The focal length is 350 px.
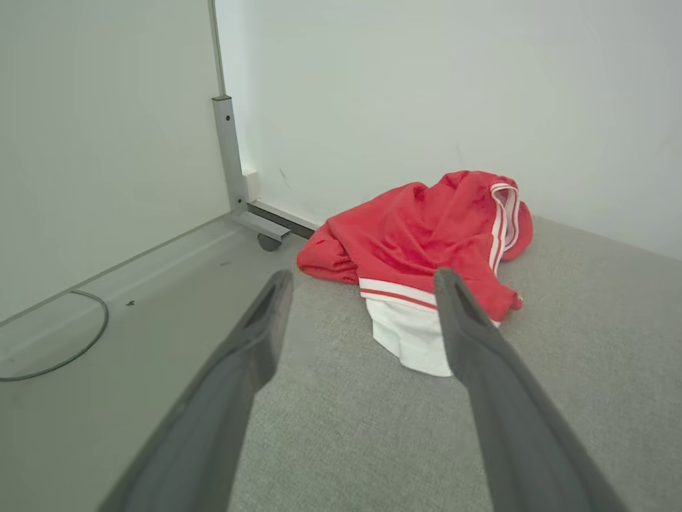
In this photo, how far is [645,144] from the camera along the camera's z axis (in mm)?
499

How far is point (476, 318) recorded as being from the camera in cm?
8.4

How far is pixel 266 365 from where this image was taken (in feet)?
0.271

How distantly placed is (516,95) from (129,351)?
86.8cm

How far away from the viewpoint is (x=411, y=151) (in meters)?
0.717

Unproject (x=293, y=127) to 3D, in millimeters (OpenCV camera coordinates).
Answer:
(-114, -313, 858)

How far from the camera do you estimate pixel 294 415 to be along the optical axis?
246mm

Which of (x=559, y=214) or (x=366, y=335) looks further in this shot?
(x=559, y=214)

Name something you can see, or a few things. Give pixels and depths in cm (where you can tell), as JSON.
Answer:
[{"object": "garment", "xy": [425, 242], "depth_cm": 34.7}, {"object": "dark cable", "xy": [38, 373]}]

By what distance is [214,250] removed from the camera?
1.006 metres

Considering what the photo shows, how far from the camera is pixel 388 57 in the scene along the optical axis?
663 millimetres

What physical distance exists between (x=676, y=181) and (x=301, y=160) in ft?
2.452

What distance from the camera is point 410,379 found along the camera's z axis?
257 mm

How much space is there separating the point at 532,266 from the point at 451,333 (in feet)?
1.098

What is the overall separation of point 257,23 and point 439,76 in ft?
1.456

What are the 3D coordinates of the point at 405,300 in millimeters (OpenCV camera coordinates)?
(55, 38, 293)

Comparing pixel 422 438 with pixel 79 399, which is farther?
pixel 79 399
